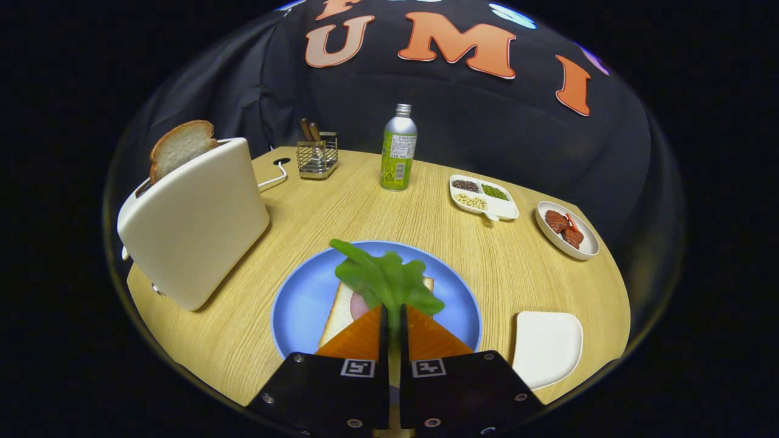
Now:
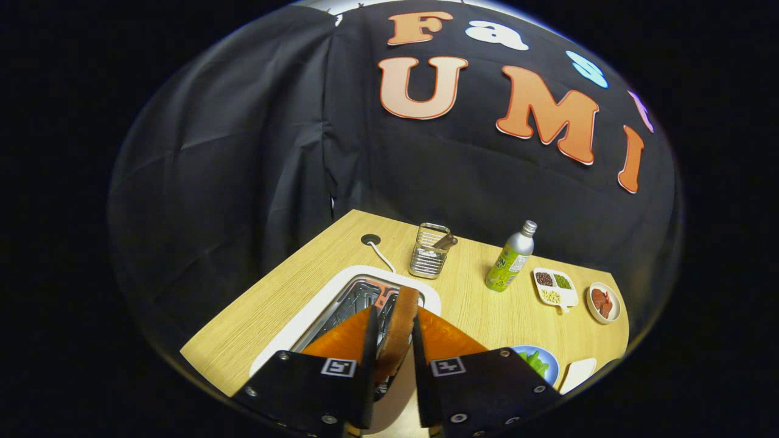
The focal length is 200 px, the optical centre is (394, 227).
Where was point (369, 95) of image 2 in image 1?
[300, 59]
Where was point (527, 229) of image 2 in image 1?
[402, 109]
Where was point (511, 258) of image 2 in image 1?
[388, 141]
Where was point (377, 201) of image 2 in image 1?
hidden
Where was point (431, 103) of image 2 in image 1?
[342, 51]
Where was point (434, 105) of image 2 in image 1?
[344, 52]
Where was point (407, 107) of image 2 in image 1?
[324, 59]
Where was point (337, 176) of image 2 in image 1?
[272, 125]
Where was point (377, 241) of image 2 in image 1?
[286, 161]
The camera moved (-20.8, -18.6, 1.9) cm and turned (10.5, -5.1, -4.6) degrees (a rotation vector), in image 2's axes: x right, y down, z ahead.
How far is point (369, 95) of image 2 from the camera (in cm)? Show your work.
Same point in image 1: (300, 59)
Lens distortion: too large to triangulate
Depth by eye ≈ 60.4 cm
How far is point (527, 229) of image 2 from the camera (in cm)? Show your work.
Same point in image 1: (402, 109)
Lens distortion: too large to triangulate
Depth by eye ≈ 33.1 cm
